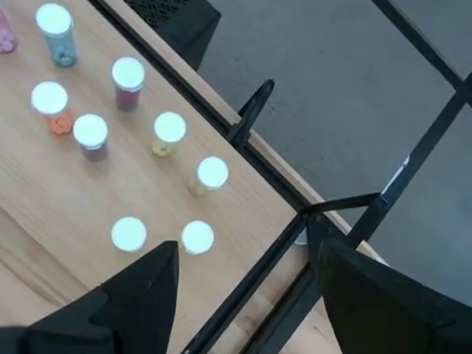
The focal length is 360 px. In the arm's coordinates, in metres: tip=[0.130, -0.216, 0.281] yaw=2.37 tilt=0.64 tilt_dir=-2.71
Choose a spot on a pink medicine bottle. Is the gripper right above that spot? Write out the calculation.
Pink medicine bottle: at (0, 32)
Spot straight below the gripper: (159, 270)
Error right in the picture ≈ -0.150 m
Error up in the picture ≈ 0.197 m
Picture right, in the arm's axes = (cos(yaw), sin(yaw)) = (cos(2.37), sin(2.37)) = (-0.717, 0.697)
Picture up, in the arm's axes = (-sin(yaw), cos(yaw)) = (-0.697, -0.717)
Move = error right × picture right + error up × picture up = -0.150 × (-0.717, 0.697) + 0.197 × (-0.697, -0.717) = (-0.030, -0.246) m
New position = tip + move = (0.130, -0.216) + (-0.030, -0.246) = (0.100, -0.462) m
Distance to move = √((-0.030)² + (-0.246)²) = 0.248 m
Lined up (within 0.02 m)? 0.248 ≥ 0.02, so no
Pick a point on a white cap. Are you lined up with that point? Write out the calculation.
White cap: at (128, 235)
Spot straight below the gripper: (159, 270)
Error right in the picture ≈ -0.033 m
Error up in the picture ≈ 0.025 m
Picture right, in the arm's axes = (cos(yaw), sin(yaw)) = (cos(2.37), sin(2.37)) = (-0.717, 0.697)
Picture up, in the arm's axes = (-sin(yaw), cos(yaw)) = (-0.697, -0.717)
Move = error right × picture right + error up × picture up = -0.033 × (-0.717, 0.697) + 0.025 × (-0.697, -0.717) = (0.006, -0.041) m
New position = tip + move = (0.130, -0.216) + (0.006, -0.041) = (0.136, -0.257) m
Distance to move = √(0.006² + (-0.041)²) = 0.041 m
Lined up (within 0.02 m)? 0.041 ≥ 0.02, so no
